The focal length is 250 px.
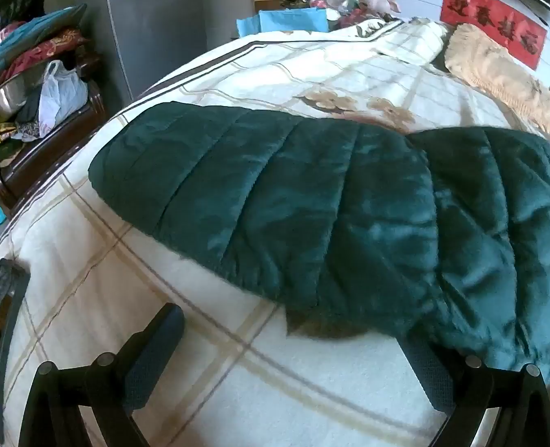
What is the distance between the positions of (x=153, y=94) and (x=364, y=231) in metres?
0.304

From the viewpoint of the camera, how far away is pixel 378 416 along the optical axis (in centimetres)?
7.4

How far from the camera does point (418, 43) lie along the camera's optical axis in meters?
0.537

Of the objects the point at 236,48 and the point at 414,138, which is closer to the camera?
the point at 414,138

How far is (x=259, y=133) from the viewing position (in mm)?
153

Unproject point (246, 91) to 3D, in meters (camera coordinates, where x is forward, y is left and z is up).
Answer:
(0.261, 0.035, 0.152)

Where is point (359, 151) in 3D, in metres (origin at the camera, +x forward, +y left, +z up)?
(0.133, -0.047, 0.042)

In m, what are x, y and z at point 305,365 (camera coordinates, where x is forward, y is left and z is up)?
(0.093, -0.012, -0.059)

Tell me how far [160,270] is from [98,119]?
4.115 feet

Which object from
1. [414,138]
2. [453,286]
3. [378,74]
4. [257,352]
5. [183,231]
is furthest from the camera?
[378,74]

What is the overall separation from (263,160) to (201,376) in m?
0.112

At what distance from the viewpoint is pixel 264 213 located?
0.114 m

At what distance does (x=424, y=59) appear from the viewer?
54.1 centimetres

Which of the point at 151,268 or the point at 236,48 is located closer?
the point at 151,268

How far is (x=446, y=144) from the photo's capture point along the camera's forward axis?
125 mm

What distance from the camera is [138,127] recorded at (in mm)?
173

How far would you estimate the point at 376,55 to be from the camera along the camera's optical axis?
0.430 m

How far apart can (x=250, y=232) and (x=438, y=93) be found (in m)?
0.395

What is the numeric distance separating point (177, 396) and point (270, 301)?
0.063 metres

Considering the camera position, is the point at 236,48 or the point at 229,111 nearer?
the point at 229,111

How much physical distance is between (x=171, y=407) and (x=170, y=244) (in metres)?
0.080

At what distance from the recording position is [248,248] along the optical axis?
0.354 ft

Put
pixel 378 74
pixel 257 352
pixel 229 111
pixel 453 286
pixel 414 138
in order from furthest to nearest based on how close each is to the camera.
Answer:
pixel 378 74 → pixel 229 111 → pixel 414 138 → pixel 257 352 → pixel 453 286
